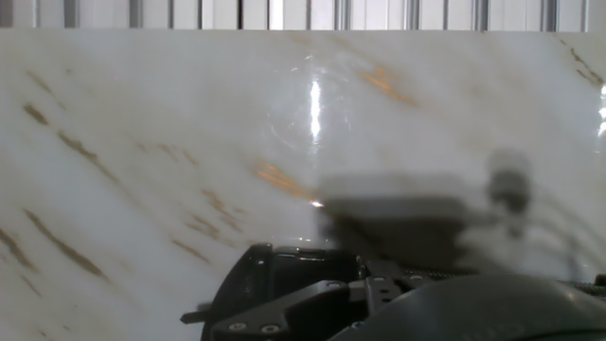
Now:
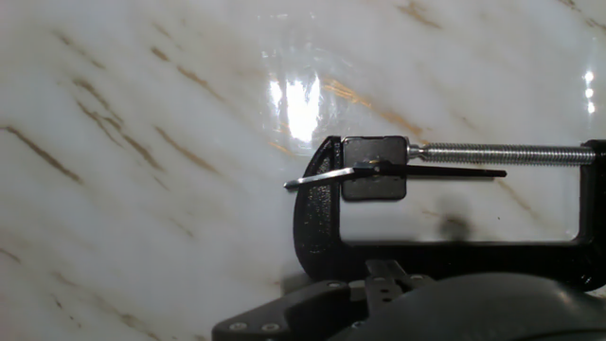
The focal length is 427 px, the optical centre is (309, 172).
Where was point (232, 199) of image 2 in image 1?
[123, 314]
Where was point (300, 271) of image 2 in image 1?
out of view
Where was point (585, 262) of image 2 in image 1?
out of view
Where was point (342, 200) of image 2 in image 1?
hidden
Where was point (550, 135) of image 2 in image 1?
[556, 262]
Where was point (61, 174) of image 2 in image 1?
out of view
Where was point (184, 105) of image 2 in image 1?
[65, 185]
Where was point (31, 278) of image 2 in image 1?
out of view
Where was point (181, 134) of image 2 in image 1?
[59, 223]
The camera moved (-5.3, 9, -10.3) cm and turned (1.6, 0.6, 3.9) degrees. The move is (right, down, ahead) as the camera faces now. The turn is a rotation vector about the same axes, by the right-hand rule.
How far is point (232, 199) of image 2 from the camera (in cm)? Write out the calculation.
In image 1: (123, 314)
Lens distortion: small
Without the rotation = (123, 314) rotated by (-1.6, -0.6, -3.9) degrees = (126, 341)
Parallax in y = 341 - 199 = 142 px
Pixels from centre = 341 - 172 = 169 px
Depth = (focal length · move down - pixels from centre · move ahead) / parallax = (427 · 9 - 169 · (-10.3)) / 142 = (3843 - (-1740.7)) / 142 = 5583.7 / 142 = 39.3 cm
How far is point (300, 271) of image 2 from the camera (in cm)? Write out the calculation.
In image 1: out of view, so can't triangulate
Depth ≈ 39.5 cm
